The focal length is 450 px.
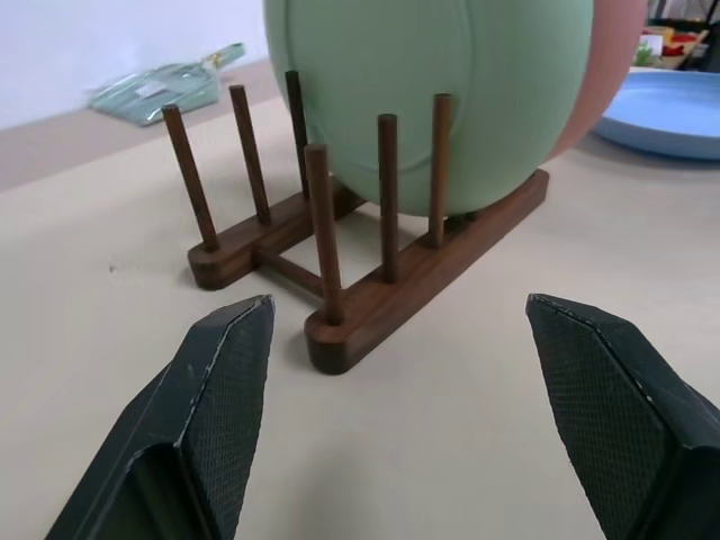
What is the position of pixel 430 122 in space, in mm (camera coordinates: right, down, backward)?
(32, -68, -201)

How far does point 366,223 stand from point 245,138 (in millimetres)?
95

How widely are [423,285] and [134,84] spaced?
510 millimetres

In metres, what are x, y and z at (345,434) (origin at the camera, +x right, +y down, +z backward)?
(-0.005, 0.059, -0.159)

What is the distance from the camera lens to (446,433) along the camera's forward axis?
157 mm

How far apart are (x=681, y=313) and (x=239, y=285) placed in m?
0.215

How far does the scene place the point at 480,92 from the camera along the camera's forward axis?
181 millimetres

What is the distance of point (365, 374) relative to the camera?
18.4 cm

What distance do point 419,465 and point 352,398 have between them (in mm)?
38

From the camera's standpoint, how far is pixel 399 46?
0.639ft

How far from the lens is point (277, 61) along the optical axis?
0.252m

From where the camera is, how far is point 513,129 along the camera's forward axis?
0.185 m

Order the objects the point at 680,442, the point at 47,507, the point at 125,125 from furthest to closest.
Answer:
the point at 125,125 → the point at 47,507 → the point at 680,442

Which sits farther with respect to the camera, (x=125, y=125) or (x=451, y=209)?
(x=125, y=125)

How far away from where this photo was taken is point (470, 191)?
0.713 ft

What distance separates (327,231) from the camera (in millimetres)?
159

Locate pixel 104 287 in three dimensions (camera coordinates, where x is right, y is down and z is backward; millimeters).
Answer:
(-140, 9, -243)

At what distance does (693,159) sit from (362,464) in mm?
353

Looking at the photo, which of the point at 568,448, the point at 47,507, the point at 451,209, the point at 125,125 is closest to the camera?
the point at 568,448

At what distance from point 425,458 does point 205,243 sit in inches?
6.14

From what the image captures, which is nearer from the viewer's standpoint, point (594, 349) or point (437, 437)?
point (594, 349)

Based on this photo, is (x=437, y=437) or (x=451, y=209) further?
(x=451, y=209)

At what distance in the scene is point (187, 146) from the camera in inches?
8.05
